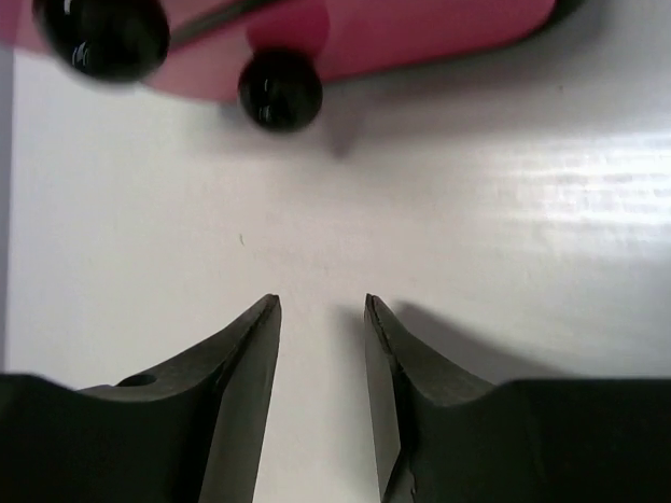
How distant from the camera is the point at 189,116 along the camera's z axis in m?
0.26

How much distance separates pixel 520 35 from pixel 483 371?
10.0 cm

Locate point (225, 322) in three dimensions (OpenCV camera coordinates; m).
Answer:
(-0.061, 0.039, 0.232)

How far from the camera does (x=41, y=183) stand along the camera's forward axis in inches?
19.21

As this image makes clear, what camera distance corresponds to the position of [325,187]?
0.18 m

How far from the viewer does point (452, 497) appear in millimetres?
50

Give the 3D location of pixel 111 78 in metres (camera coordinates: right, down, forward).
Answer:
(-0.056, -0.043, 0.105)

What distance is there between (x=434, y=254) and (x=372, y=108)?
0.211 ft

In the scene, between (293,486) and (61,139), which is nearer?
(293,486)

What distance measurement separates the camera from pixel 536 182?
125mm

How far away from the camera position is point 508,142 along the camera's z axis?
13.1 centimetres

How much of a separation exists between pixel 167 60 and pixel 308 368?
0.14 meters

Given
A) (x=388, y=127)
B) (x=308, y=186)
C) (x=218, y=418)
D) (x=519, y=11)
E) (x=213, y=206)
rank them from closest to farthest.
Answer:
(x=218, y=418) → (x=519, y=11) → (x=388, y=127) → (x=308, y=186) → (x=213, y=206)

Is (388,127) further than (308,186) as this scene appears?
No

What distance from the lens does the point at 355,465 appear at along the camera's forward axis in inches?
6.64

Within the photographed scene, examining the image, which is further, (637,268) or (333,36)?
(333,36)

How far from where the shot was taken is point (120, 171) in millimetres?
334

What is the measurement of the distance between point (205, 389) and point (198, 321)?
0.629ft

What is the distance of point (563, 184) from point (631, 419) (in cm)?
10.4

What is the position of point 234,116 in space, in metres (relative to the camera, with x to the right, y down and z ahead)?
(-0.055, -0.073, 0.230)

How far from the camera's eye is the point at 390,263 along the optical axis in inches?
6.31

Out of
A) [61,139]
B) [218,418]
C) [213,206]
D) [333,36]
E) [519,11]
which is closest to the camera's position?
[218,418]

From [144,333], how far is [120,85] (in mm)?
232
